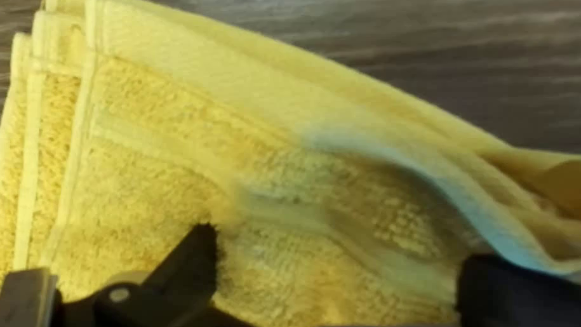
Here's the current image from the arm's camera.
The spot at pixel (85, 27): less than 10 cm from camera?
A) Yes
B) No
B
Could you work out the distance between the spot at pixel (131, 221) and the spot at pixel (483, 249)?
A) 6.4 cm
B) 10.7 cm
B
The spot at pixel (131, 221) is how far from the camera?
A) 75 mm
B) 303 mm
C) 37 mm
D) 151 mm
D
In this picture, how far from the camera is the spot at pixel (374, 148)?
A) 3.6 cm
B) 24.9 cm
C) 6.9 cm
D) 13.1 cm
D
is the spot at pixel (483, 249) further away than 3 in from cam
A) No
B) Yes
B
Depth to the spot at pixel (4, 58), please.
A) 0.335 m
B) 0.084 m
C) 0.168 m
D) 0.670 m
C
